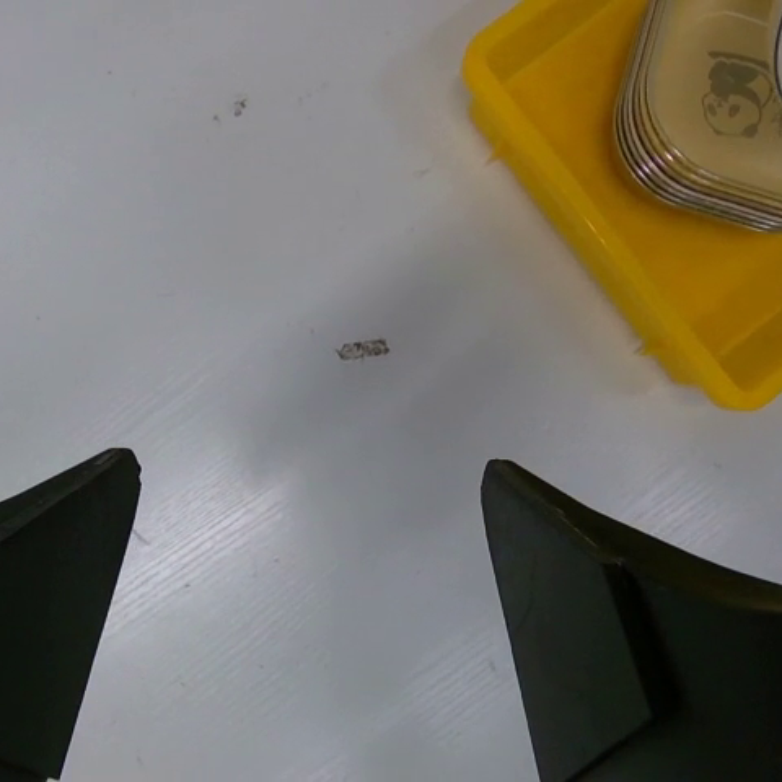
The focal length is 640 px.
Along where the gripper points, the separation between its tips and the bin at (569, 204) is 20.8 centimetres.
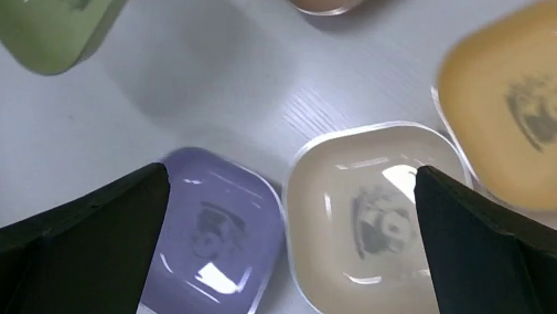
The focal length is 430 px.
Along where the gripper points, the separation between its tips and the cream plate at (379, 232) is 7.6 centimetres.
